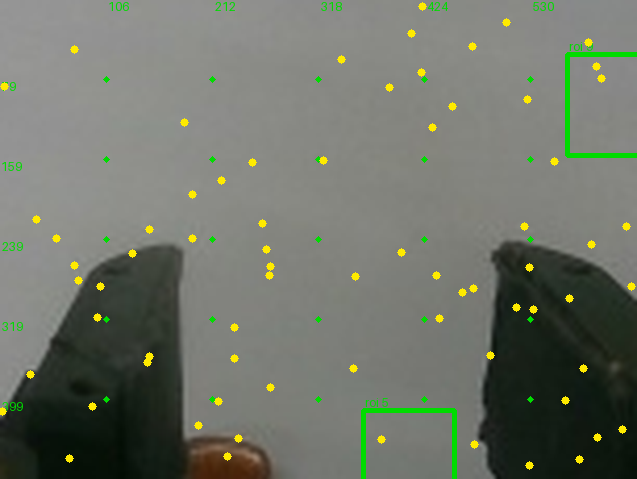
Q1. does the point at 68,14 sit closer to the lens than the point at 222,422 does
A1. no

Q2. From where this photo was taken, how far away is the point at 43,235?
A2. approx. 16 centimeters

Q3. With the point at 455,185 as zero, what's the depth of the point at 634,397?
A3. approx. -9 centimeters

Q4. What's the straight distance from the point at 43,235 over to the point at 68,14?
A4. approx. 5 centimeters

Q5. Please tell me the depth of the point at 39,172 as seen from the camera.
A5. approx. 17 centimeters

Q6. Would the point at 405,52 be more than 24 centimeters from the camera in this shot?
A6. no

